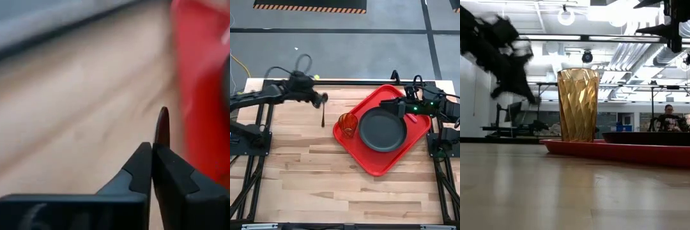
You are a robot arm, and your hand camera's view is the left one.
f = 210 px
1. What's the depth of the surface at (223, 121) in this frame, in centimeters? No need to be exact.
Approx. 30 centimeters
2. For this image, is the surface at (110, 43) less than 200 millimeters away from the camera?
No
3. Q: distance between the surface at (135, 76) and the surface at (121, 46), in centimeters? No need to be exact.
Approx. 5 centimeters
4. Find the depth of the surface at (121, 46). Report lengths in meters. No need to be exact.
Approx. 0.29 meters
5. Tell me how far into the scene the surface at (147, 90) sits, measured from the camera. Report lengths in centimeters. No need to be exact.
Approx. 28 centimeters
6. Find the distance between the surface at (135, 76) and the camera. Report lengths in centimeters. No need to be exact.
Approx. 28 centimeters
